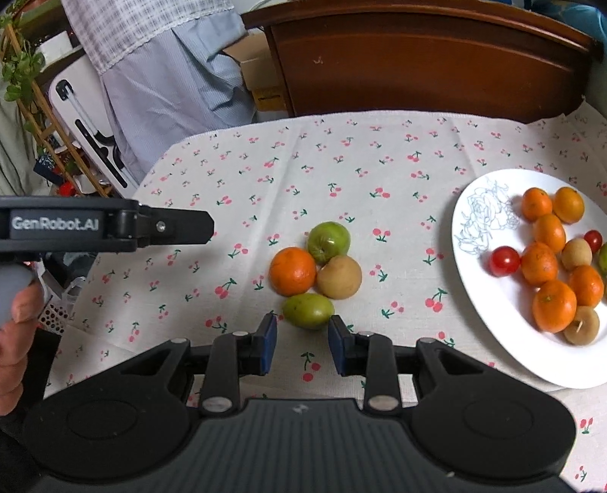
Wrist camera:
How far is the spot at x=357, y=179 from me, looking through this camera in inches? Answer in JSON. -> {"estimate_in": 10.1}
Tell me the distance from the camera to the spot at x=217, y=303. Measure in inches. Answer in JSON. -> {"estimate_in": 8.1}
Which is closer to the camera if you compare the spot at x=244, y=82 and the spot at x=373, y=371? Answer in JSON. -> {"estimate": "spot at x=373, y=371"}
